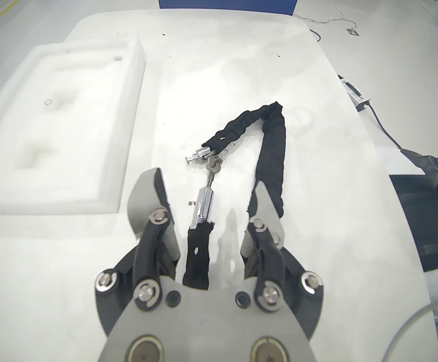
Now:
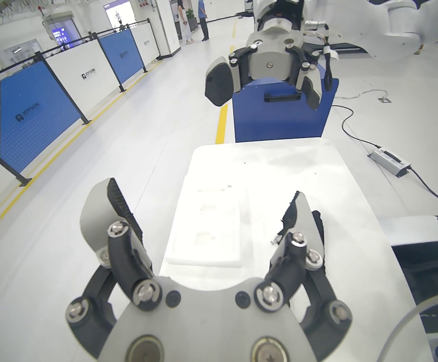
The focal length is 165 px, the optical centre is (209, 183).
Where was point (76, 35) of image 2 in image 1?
out of view
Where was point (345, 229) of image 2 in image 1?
[321, 139]
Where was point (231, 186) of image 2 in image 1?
[121, 59]
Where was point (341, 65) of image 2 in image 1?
out of view
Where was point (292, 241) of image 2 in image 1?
on the gripper
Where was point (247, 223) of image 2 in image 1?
[147, 130]
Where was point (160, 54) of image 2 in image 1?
out of view
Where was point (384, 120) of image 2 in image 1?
[349, 52]
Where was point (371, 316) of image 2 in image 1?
[359, 289]
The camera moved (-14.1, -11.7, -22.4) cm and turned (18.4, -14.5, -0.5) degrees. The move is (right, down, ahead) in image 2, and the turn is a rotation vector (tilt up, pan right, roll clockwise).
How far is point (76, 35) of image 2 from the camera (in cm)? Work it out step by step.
In image 1: out of view, so can't triangulate
Estimated depth: about 410.3 cm
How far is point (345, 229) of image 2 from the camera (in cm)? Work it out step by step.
In image 1: (321, 139)
Lens distortion: too large to triangulate
Estimated depth: about 42.9 cm
